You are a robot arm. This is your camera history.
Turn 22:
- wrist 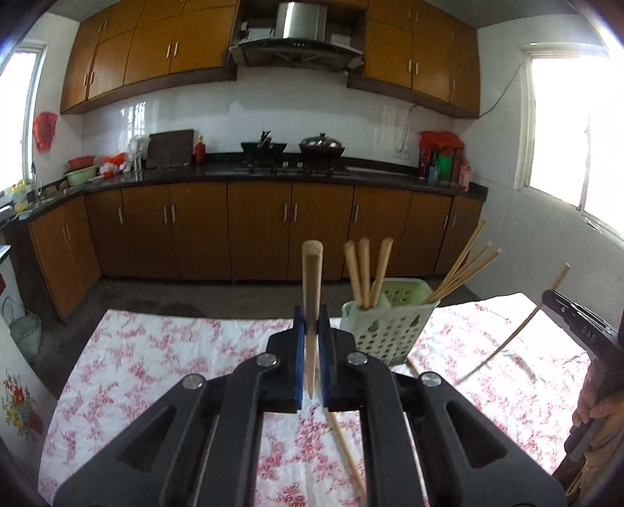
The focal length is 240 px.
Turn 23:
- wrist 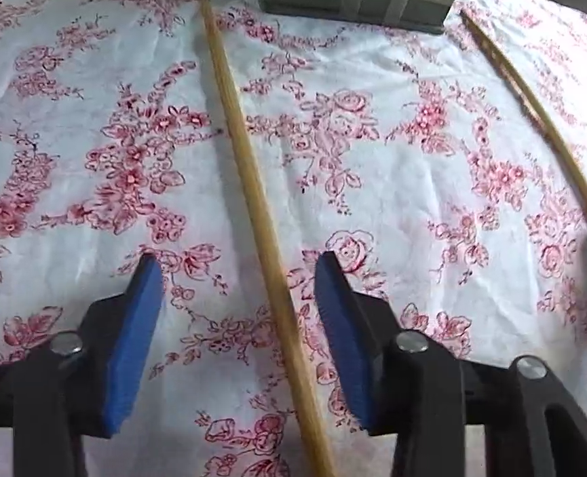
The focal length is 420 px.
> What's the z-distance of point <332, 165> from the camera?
Point <332, 165> is at a depth of 0.17 meters.
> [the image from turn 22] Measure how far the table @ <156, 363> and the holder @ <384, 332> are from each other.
The table @ <156, 363> and the holder @ <384, 332> sit about 0.37 meters from each other.
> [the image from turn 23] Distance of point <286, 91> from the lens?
Measured from the camera, point <286, 91> is 0.19 meters away.
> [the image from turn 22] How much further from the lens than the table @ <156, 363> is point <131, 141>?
Relative to the table @ <156, 363>, point <131, 141> is further back by 1.08 meters.
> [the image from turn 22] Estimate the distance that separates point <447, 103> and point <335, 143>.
A straight line from point <447, 103> to point <335, 143> would be 1.05 meters long.
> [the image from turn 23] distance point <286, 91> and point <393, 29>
As the crow flies, point <286, 91> to point <393, 29> is 0.11 meters.
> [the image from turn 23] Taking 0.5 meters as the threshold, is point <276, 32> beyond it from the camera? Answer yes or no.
No.
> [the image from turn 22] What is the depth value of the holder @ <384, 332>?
Seen from the camera, the holder @ <384, 332> lies at a depth of 0.32 meters.
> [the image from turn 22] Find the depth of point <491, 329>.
The distance from the camera to point <491, 329> comes out to 0.45 meters.
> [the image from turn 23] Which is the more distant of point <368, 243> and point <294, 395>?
Of point <368, 243> and point <294, 395>, the more distant from the viewpoint is point <368, 243>.
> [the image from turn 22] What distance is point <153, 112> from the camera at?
The distance between the lens and point <153, 112> is 1.43 meters.
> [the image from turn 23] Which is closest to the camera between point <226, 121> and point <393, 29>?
Measured from the camera, the closer of point <226, 121> and point <393, 29> is point <226, 121>.
